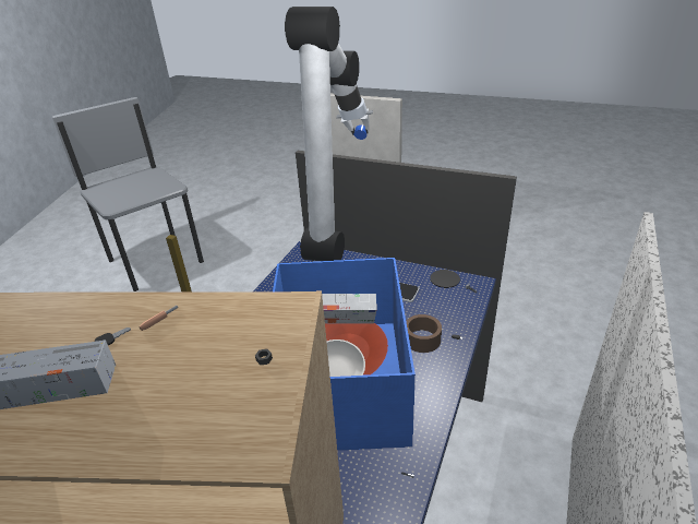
Distance between the box at x=349, y=308 and the coaster at x=445, y=278 please
0.5 m

depth check: pixel x=425, y=381 beyond the coaster at x=445, y=278? (yes/no)
No

Figure out the depth difference between pixel x=191, y=280 and the closer box at x=349, y=308
1.6 m

How far does the camera sit from pixel x=424, y=352?
1.3 m

What's the camera depth reading for pixel x=29, y=294?
0.7 m

Between pixel x=422, y=330 and pixel x=290, y=12, what's closest to the camera?
Pixel x=290, y=12

How far away does pixel x=575, y=342 sit from the point where this was shot?
2.2 m

Find the real distance, not the image one, between pixel x=575, y=342 and pixel x=425, y=381.
1.3 m

